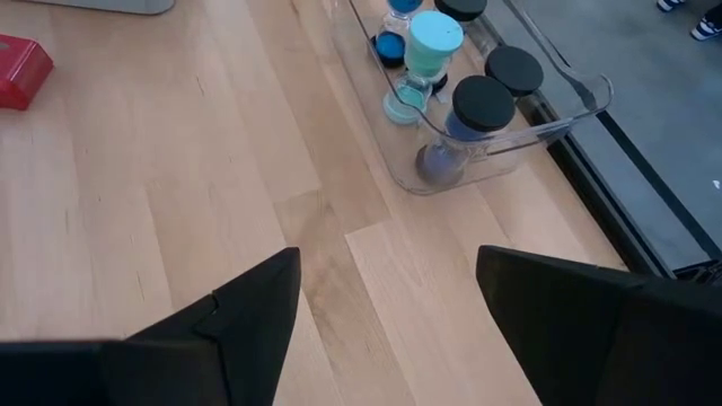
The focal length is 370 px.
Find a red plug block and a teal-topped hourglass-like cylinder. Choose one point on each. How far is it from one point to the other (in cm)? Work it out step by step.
Red plug block: pixel (26, 62), depth ≈ 30.7 cm
Teal-topped hourglass-like cylinder: pixel (434, 41), depth ≈ 28.7 cm
Gap across the image ≈ 33.9 cm
Depth gap = 30.7 − 28.7 = 2.0 cm
Straight-line distance = √(gap across the image² + depth gap²) = √(33.9² + 2.0²) = 34.0 cm
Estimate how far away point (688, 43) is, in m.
1.932
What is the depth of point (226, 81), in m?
0.360
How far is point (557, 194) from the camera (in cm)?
36.6
